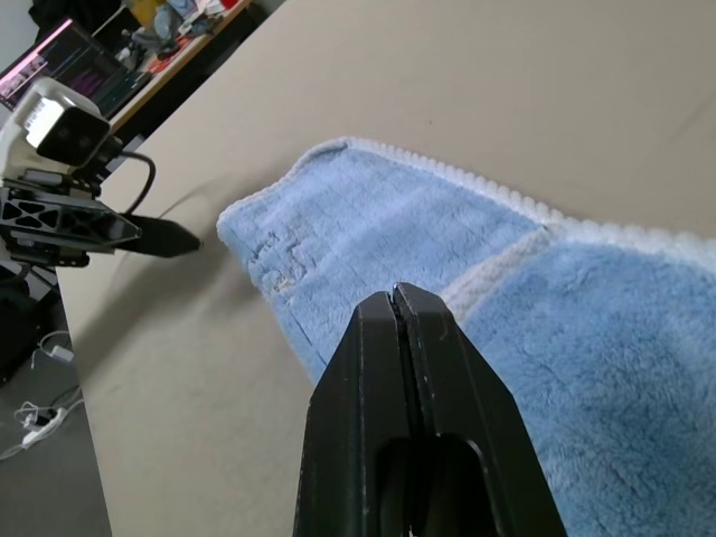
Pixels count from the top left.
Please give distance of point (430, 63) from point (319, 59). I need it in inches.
approx. 6.2 in
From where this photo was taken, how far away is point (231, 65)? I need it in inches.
approx. 22.8 in
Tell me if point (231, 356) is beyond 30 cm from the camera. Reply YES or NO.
NO
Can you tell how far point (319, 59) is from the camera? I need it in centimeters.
approx. 40.9 cm
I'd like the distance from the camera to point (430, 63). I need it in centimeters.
approx. 29.0 cm
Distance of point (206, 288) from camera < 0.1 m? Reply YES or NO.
NO
